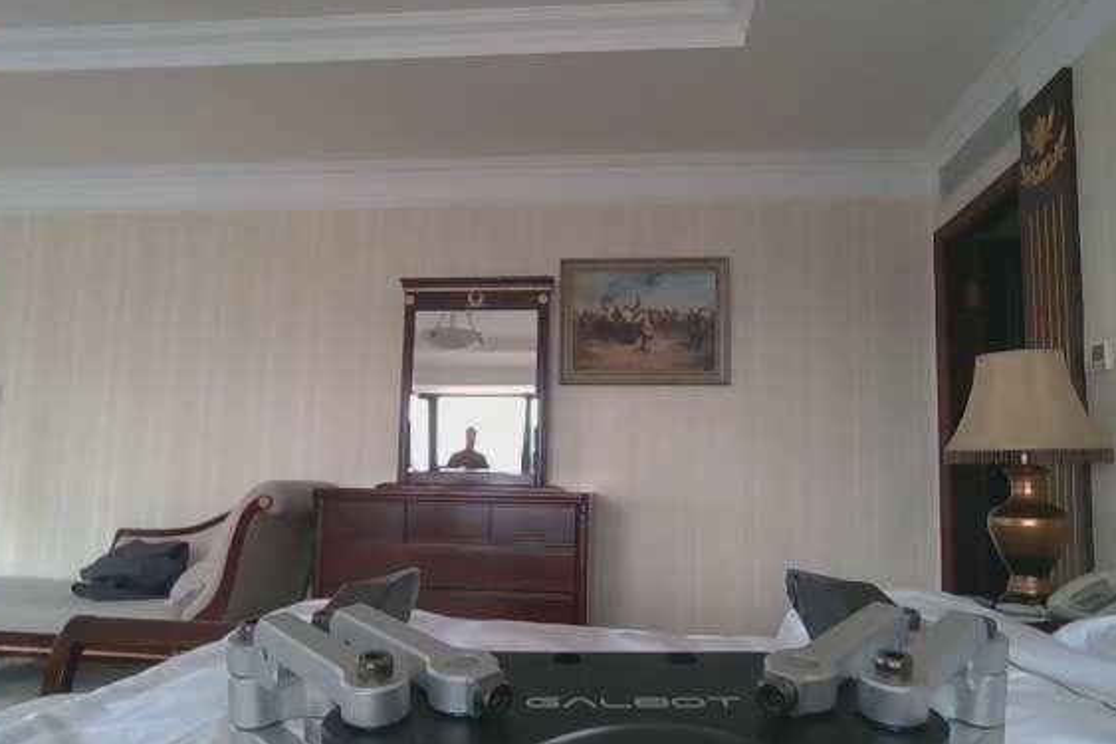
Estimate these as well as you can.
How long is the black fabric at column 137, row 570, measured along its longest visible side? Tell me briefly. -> 1.4 feet or so.
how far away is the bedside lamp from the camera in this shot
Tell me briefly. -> That's 7.1 feet.
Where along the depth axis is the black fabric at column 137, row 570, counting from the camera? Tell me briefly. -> I'd say 10.5 feet.
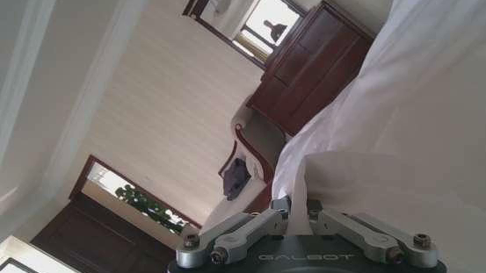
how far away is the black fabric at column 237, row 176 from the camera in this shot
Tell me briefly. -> That's 11.5 feet.
